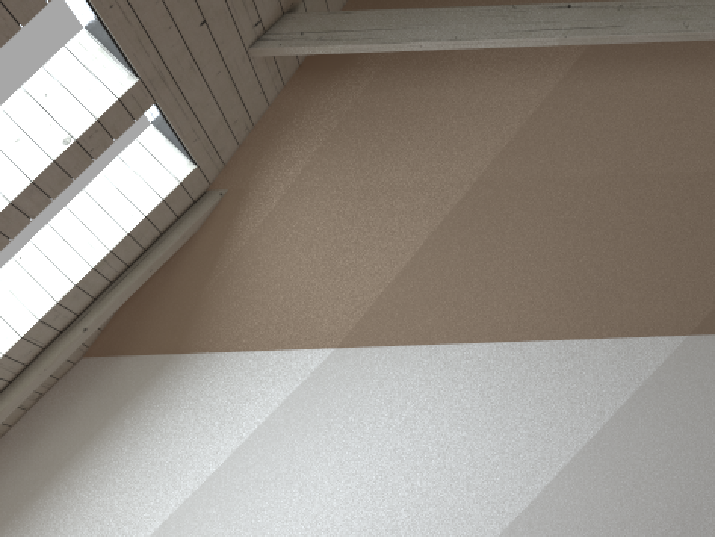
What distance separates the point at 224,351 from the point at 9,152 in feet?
3.86

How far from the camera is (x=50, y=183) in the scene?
2853 millimetres

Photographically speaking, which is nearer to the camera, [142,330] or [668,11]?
[668,11]

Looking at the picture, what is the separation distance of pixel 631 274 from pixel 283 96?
1.07 metres

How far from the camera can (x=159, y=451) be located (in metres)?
3.77

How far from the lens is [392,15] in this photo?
3.12 metres

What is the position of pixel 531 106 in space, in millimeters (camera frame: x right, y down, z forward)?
(457, -423, 3480)

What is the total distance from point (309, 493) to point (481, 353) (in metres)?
0.63

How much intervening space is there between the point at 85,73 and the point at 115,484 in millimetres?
1387

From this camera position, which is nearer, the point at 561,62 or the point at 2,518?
the point at 561,62

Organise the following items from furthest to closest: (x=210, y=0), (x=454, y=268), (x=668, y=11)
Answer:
1. (x=454, y=268)
2. (x=668, y=11)
3. (x=210, y=0)

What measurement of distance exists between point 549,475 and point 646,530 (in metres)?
0.31

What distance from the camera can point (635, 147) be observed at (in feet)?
11.5

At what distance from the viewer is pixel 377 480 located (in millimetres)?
3714

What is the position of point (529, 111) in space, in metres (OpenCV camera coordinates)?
(0.45, -0.41, 3.48)

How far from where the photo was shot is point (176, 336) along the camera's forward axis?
12.5ft

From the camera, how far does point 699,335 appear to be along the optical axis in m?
3.74

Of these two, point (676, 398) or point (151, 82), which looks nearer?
point (151, 82)

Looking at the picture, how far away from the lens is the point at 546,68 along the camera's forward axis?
3.44 m

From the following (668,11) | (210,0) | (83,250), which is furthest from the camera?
(83,250)

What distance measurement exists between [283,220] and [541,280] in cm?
73

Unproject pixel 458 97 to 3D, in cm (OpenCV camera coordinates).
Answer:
(27, -44, 348)

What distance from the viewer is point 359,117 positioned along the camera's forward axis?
351 centimetres
